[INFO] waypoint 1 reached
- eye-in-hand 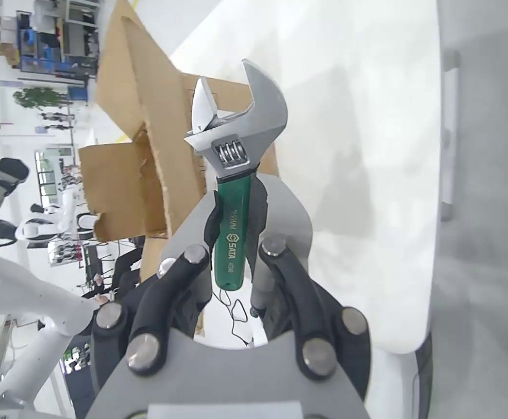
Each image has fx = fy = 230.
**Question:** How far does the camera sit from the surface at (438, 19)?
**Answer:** ~0.208 metres

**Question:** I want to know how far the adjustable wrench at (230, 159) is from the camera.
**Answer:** ~0.113 metres

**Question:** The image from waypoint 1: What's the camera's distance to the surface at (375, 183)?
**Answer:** ~0.288 metres

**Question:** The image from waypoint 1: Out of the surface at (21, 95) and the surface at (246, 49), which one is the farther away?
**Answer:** The surface at (21, 95)

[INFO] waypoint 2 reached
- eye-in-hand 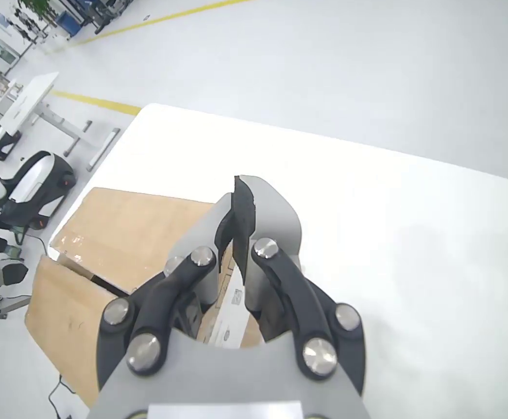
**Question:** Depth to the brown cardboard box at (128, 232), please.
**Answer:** ~0.287 metres

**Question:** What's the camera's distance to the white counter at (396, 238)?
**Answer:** ~0.313 metres

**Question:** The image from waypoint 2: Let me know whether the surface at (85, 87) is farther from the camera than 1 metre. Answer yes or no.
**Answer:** Yes

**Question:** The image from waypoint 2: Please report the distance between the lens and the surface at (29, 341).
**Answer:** ~1.459 metres

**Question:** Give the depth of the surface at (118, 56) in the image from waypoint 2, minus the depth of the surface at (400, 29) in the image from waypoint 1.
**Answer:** 2.598 metres

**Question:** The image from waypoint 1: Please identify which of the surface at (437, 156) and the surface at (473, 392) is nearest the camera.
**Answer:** The surface at (437, 156)

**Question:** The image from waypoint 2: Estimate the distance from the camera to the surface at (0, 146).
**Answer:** ~2.840 metres

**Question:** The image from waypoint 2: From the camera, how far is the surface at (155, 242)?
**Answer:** ~0.263 metres

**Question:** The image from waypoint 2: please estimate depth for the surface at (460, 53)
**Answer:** ~1.007 metres

